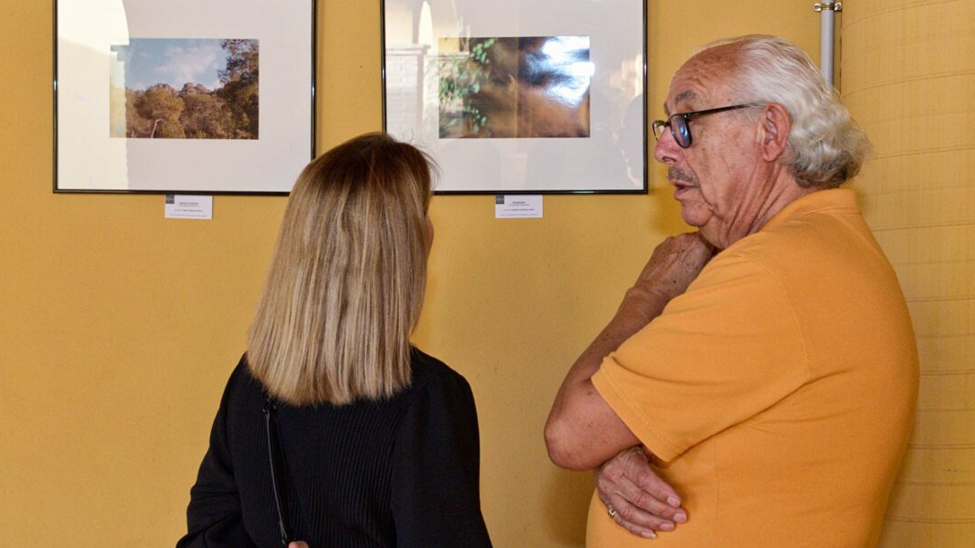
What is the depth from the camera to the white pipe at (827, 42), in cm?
243.6
